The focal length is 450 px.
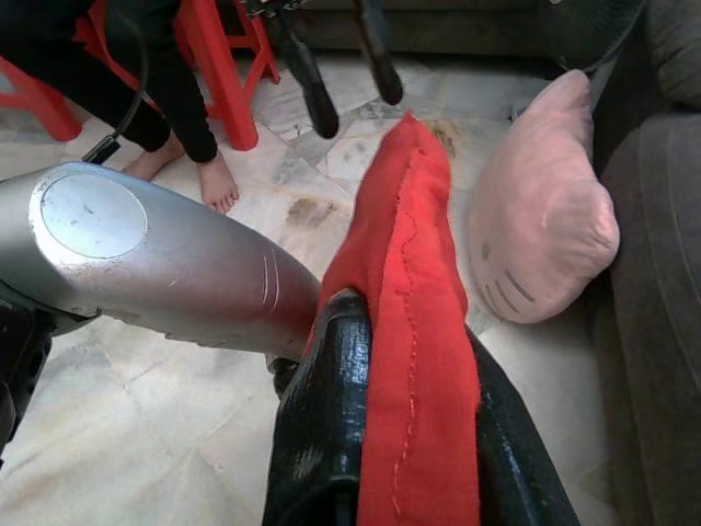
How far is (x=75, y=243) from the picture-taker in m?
0.233

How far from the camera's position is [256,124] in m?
1.270

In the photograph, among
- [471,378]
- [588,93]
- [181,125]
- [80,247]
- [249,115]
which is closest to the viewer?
[471,378]

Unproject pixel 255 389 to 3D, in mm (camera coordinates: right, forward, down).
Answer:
(-187, 871, 256)

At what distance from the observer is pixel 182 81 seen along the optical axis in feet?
2.950

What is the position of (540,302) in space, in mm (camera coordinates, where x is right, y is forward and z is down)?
(326, 765, 76)

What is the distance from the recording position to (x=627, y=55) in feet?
2.560

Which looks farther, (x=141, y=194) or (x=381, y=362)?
(x=141, y=194)

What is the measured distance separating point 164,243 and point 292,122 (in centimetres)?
106.1

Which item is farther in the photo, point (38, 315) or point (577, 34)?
point (577, 34)

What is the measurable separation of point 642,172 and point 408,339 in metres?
0.712

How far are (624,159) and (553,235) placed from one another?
0.517ft

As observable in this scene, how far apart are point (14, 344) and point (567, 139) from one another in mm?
803

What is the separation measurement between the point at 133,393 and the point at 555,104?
0.990m

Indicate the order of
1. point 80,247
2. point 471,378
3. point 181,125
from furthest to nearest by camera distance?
point 181,125, point 80,247, point 471,378

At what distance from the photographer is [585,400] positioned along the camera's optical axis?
32.59 inches

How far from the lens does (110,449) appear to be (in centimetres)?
83.4

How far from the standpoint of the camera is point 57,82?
927 millimetres

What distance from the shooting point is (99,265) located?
23.8cm

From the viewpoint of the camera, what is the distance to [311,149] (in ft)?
3.908

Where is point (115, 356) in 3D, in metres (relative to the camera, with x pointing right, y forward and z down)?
(-0.495, 0.930, 0.205)

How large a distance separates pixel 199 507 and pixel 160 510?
71 millimetres

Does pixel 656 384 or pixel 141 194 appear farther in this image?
pixel 656 384
